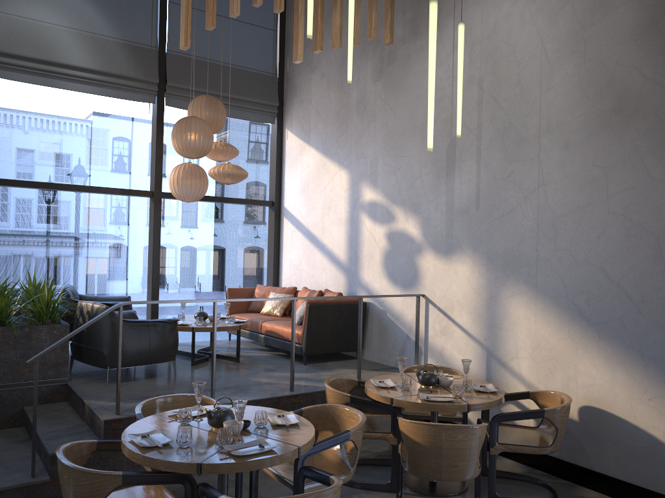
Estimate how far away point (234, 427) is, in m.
3.252
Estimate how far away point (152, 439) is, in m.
3.083
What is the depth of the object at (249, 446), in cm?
300.0
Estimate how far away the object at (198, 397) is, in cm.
353.9
